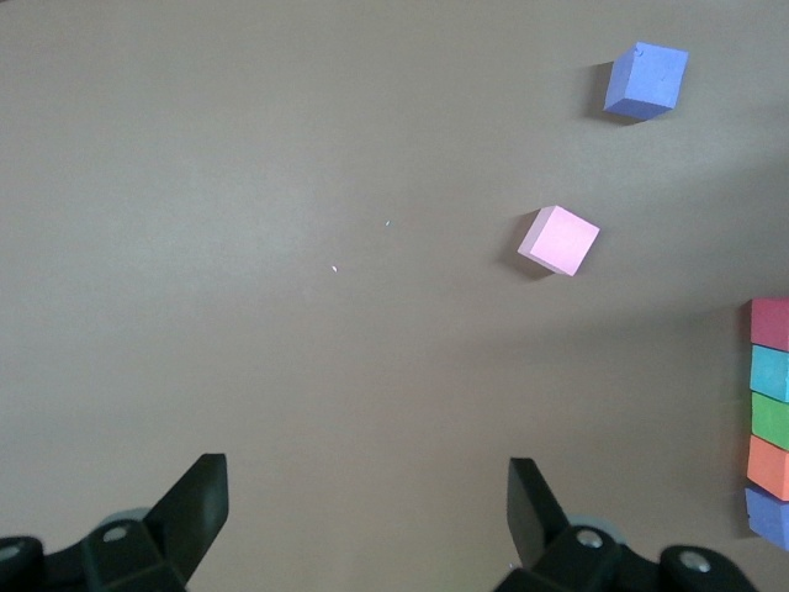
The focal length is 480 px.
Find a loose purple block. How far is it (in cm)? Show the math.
Location: (644, 80)
Edge pixels: (610, 72), (680, 90)
Span in the image = sqrt((680 - 610)^2 + (90 - 72)^2) = 72 px
Real span ≈ 8.2 cm
Depth = focal length * real span / span in the image = 480 * 8.2 / 72 = 54.7 cm
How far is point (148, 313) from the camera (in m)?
0.622
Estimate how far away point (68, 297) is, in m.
0.619
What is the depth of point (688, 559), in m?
0.096
